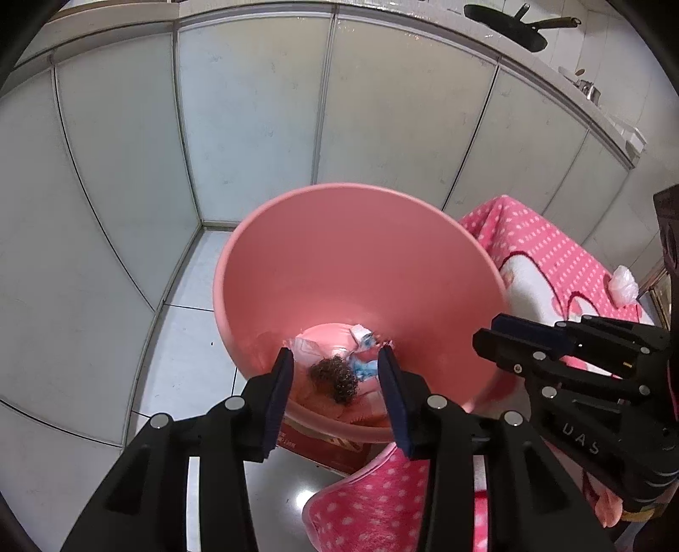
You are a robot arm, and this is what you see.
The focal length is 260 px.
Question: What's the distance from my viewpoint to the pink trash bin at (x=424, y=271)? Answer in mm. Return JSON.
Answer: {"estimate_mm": 273}

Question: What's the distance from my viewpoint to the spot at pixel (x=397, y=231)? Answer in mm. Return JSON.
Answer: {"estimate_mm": 265}

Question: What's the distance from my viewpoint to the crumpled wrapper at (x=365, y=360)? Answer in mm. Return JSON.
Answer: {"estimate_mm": 323}

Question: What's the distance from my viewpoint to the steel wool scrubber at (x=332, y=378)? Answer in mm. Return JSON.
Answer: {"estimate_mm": 311}

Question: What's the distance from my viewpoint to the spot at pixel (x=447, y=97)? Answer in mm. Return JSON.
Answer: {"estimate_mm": 461}

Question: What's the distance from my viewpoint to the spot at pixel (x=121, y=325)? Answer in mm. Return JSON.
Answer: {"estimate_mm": 423}

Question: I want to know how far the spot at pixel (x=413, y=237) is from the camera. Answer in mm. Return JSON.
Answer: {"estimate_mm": 261}

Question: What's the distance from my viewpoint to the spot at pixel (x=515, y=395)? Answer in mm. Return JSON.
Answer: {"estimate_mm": 134}

